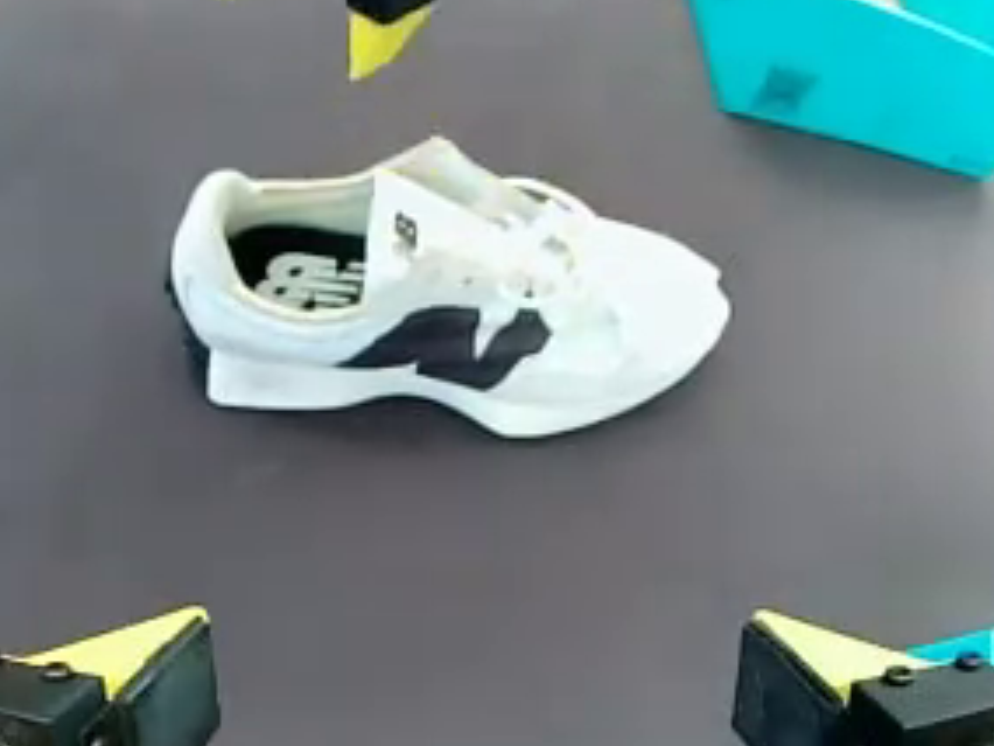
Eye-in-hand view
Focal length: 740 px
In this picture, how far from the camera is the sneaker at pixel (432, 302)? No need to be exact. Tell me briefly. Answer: The estimated depth of the sneaker at pixel (432, 302) from the camera is 32 cm.
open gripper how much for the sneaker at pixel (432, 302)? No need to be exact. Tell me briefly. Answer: From the image, the width of the sneaker at pixel (432, 302) is estimated at 12 cm.
